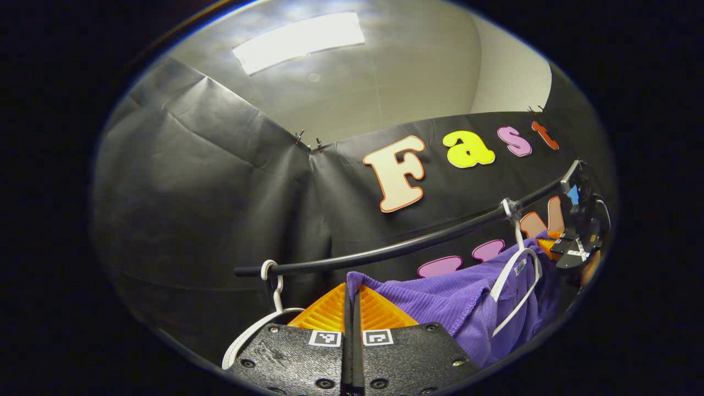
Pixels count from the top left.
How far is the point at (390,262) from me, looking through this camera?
It's 51.1 centimeters away.
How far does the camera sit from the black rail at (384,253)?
Roughly 18.3 centimeters from the viewpoint.
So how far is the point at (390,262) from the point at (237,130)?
I'd say 66.0 centimeters.
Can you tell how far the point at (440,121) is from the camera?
It's 73.6 centimeters away.
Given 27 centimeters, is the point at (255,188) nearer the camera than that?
No
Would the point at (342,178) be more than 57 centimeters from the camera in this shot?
Yes
